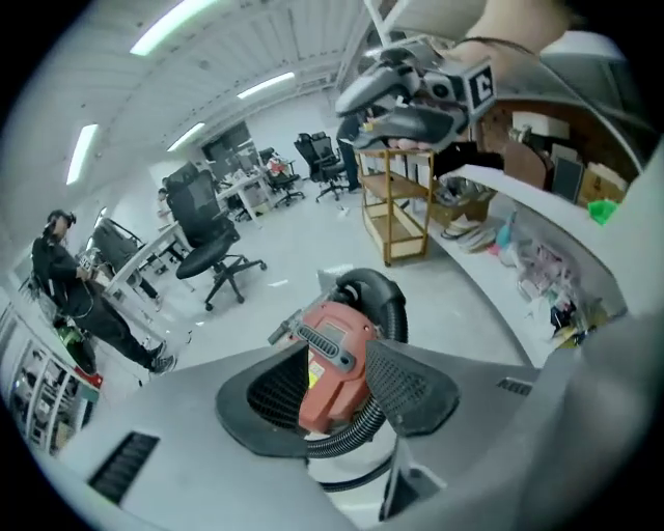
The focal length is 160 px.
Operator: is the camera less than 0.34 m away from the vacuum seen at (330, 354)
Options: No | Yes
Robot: Yes
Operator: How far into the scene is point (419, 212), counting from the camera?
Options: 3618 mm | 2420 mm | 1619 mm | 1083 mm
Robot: 1083 mm
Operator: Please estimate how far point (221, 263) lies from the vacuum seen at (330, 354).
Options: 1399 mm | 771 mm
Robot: 1399 mm
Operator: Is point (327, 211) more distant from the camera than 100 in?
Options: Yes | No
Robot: No
